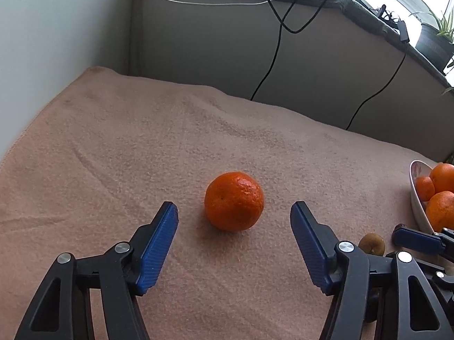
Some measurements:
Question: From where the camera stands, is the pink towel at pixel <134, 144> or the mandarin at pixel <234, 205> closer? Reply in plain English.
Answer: Of the pink towel at pixel <134, 144> and the mandarin at pixel <234, 205>, the one in front from the camera's view is the mandarin.

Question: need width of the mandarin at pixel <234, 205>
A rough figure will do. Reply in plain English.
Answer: The mandarin at pixel <234, 205> has a width of 4 centimeters.

